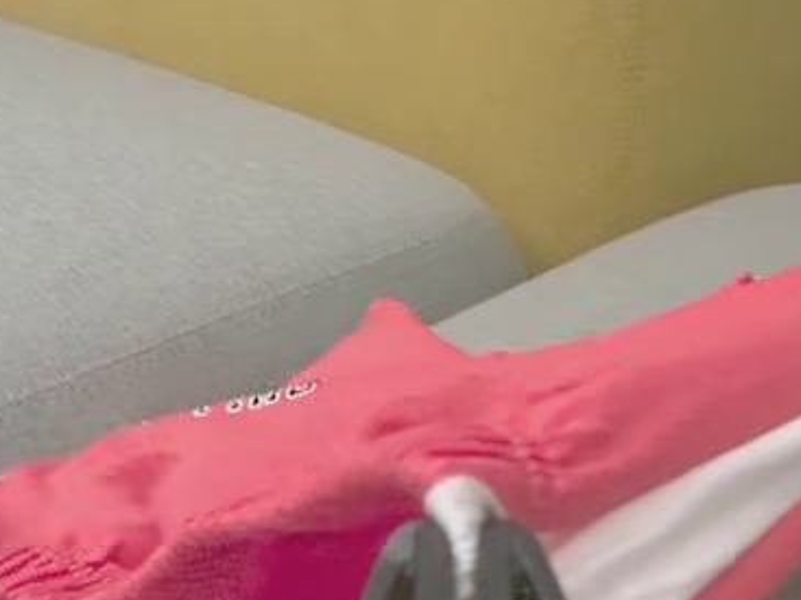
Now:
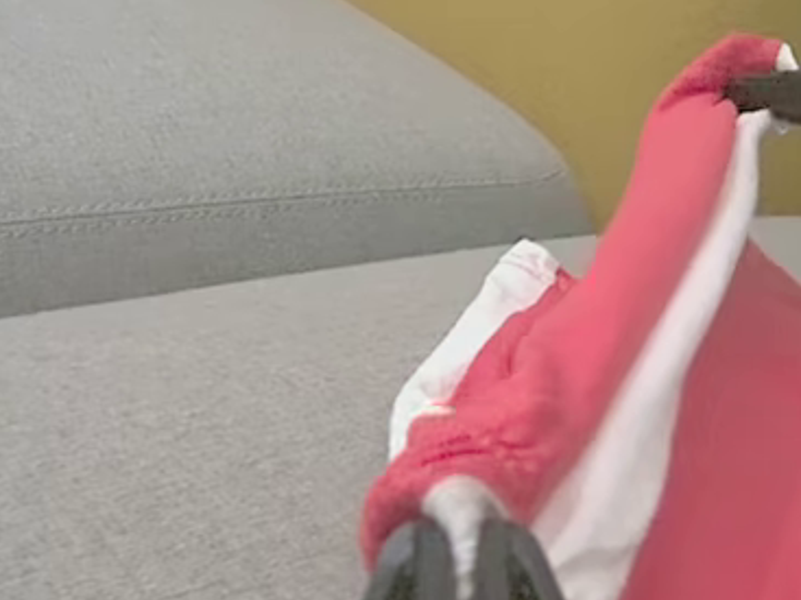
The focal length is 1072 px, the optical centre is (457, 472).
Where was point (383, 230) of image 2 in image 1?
[319, 325]
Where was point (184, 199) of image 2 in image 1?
[111, 354]
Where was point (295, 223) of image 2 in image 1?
[230, 345]
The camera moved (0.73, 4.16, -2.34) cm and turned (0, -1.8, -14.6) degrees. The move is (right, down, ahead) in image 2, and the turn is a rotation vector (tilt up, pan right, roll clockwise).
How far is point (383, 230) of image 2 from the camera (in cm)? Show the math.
In image 1: (319, 325)
Lens distortion: small
Without the rotation = (319, 325) rotated by (0, 1.8, 14.6) degrees = (394, 300)
Disparity in y = 300 - 230 = 70 px
Pixels from centre = 300 - 472 = -172 px
Depth = (focal length * move down - pixels from centre * move ahead) / disparity = (1072 * 4.16 - (-172) * (-2.34)) / 70 = (4459.52 - 402.48) / 70 = 4057.04 / 70 = 58.0 cm
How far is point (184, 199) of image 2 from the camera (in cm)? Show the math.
In image 1: (111, 354)
Lens distortion: small
Without the rotation = (111, 354) rotated by (0, 1.8, 14.6) degrees = (188, 277)
Disparity in y = 277 - 199 = 78 px
Pixels from centre = 277 - 472 = -195 px
Depth = (focal length * move down - pixels from centre * move ahead) / disparity = (1072 * 4.16 - (-195) * (-2.34)) / 78 = (4459.52 - 456.3) / 78 = 4003.22 / 78 = 51.3 cm
